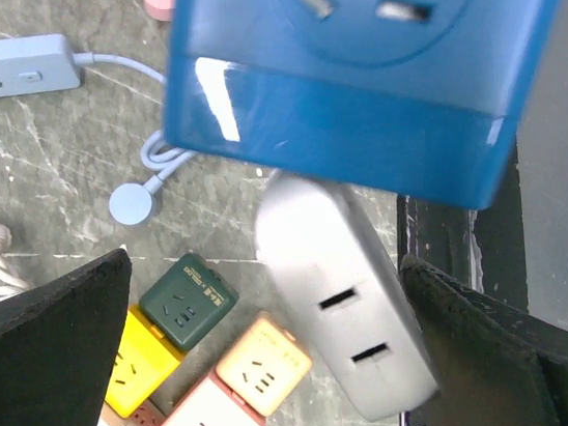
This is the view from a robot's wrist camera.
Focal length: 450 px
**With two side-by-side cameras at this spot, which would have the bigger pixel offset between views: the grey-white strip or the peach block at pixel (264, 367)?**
the grey-white strip

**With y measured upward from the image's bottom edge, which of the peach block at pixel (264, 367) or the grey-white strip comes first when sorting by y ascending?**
the peach block

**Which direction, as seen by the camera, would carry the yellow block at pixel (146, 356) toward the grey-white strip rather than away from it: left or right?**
right

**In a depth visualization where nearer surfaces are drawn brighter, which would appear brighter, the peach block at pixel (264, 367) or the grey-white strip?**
the grey-white strip

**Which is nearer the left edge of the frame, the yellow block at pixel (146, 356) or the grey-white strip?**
the yellow block

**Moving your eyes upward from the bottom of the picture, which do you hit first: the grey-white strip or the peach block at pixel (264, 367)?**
the peach block

